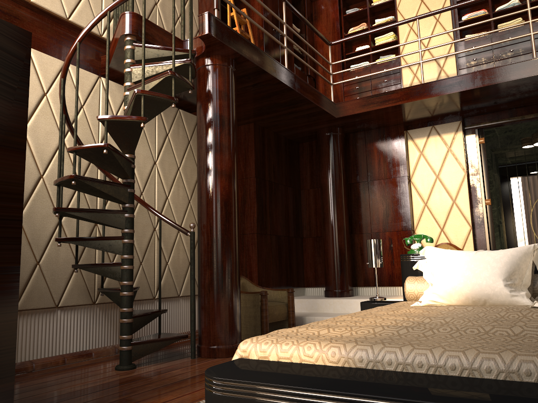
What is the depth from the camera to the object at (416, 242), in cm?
311.4
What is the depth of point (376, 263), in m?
2.939
